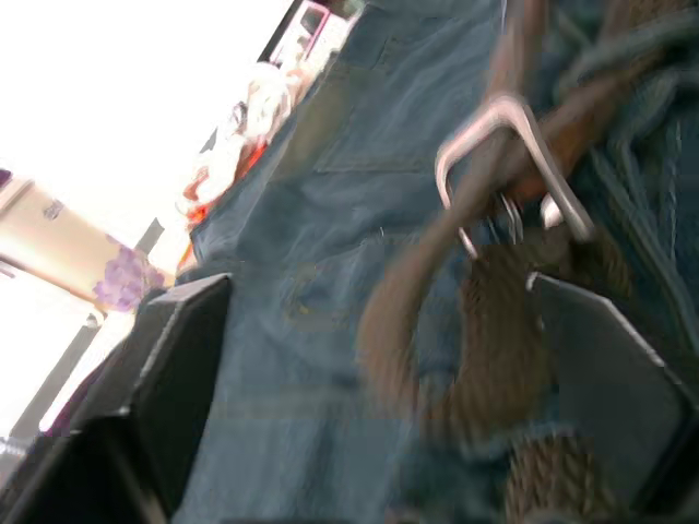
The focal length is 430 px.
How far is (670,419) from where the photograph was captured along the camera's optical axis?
0.060 metres

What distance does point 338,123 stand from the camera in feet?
1.059

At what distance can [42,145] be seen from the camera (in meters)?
0.666

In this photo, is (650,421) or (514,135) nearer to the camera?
(650,421)

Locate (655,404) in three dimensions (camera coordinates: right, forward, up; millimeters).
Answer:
(46, 63, -21)

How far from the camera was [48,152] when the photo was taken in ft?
2.191

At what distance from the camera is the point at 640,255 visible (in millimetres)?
104

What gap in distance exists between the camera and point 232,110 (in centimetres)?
51.1

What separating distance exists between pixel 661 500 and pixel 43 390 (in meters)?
0.697

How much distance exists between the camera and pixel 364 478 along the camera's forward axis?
0.425 feet

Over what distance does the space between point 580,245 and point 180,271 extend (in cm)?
41.8

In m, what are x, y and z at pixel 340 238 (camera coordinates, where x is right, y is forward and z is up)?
(-0.005, 0.226, 0.013)

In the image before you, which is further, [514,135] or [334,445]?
[334,445]

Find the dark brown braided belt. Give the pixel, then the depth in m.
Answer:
(492, 361), 0.101 m

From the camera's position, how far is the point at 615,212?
11.1 cm

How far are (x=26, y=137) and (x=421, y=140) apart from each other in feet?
2.300

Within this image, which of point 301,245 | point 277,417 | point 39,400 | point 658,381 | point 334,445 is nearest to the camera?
point 658,381

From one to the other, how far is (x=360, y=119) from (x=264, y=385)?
196 millimetres
